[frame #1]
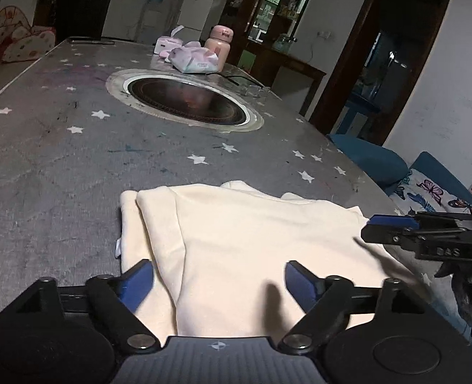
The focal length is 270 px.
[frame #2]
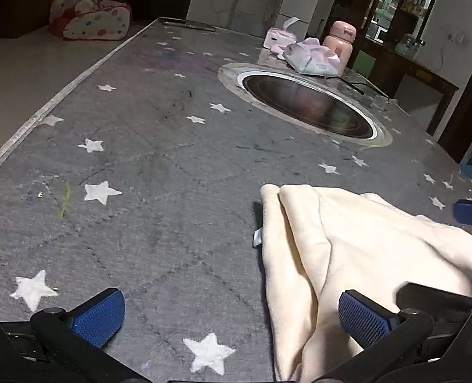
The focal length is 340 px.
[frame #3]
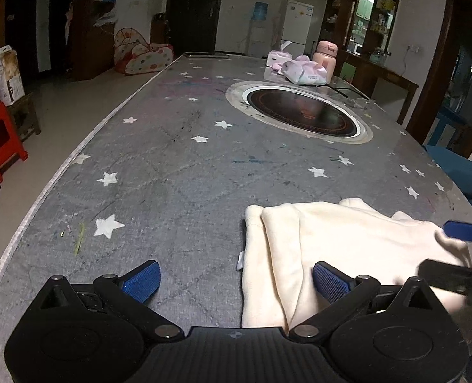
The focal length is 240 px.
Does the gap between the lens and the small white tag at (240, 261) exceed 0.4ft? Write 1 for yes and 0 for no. 1
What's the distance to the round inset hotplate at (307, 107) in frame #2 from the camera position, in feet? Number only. 1.7
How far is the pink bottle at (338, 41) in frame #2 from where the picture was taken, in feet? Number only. 2.5
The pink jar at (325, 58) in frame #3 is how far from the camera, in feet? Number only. 2.1
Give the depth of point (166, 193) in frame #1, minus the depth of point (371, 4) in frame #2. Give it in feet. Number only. -11.7
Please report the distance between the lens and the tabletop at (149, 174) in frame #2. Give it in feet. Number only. 0.8
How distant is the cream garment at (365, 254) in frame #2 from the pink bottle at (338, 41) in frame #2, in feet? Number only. 2.4
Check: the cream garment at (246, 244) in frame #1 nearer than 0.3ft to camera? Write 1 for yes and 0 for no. 0
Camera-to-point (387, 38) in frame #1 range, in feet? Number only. 9.4
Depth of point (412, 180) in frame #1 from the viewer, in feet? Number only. 4.7
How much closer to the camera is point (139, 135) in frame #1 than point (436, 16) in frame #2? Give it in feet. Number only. 6.6
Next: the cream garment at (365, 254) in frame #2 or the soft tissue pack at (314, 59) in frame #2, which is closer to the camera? cream garment
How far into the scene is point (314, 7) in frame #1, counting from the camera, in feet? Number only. 7.9
